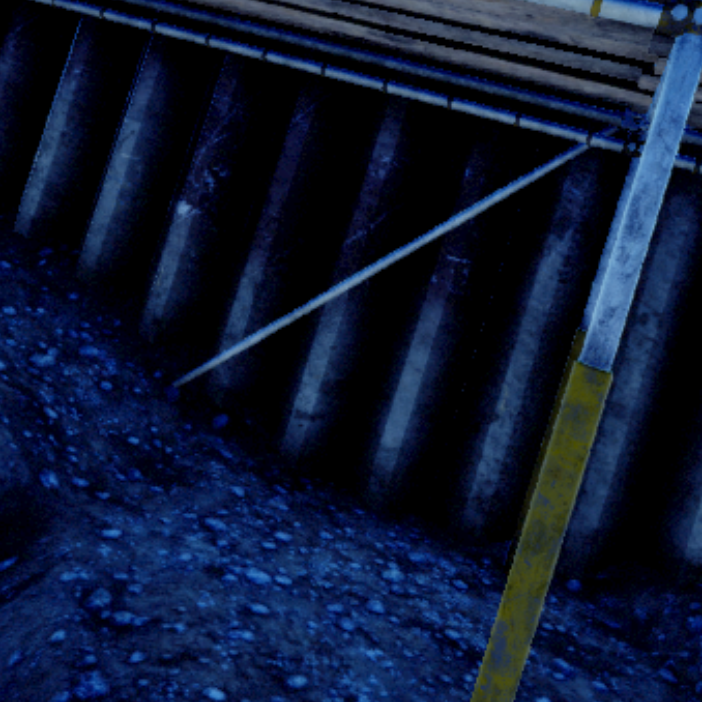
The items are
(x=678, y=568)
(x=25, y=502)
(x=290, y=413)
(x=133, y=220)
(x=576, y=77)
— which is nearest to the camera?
(x=576, y=77)

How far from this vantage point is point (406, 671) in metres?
2.37

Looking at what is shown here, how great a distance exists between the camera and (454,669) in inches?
96.4

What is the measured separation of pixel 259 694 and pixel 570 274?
2.12 metres

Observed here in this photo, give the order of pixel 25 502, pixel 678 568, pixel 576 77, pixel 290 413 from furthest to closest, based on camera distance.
pixel 290 413 → pixel 678 568 → pixel 25 502 → pixel 576 77

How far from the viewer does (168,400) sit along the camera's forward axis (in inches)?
144

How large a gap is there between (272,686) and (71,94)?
337cm

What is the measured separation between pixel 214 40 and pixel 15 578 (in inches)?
103

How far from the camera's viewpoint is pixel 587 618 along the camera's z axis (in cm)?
296

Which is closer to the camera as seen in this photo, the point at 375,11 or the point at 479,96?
the point at 375,11

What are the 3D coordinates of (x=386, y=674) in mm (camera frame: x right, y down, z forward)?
(133, 1001, 2335)

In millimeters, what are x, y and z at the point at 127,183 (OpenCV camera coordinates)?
(-1268, -990, 3887)

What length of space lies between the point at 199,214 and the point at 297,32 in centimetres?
117

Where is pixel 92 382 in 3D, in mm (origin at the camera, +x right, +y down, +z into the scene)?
(-1241, 112, 3509)

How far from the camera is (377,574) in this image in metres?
2.92

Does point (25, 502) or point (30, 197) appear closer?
point (25, 502)

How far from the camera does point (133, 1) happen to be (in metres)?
3.61

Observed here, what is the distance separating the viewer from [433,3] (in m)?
2.30

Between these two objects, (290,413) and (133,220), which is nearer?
(290,413)

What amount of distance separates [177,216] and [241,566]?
6.41 ft

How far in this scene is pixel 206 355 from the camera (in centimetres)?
391

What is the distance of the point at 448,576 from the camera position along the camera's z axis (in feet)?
10.0

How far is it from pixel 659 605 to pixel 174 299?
2.84m
